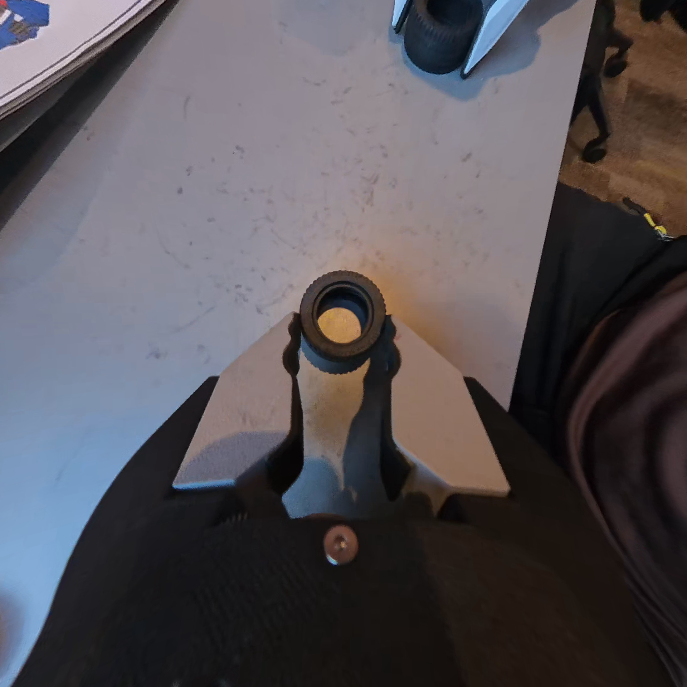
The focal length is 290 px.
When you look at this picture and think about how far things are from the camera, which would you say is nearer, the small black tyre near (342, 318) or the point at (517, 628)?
the point at (517, 628)
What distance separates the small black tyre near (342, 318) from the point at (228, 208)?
3.6 in
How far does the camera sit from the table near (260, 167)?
6.7 in
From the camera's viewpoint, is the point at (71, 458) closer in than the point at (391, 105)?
yep
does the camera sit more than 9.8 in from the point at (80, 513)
nope
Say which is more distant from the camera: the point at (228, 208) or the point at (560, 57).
the point at (560, 57)
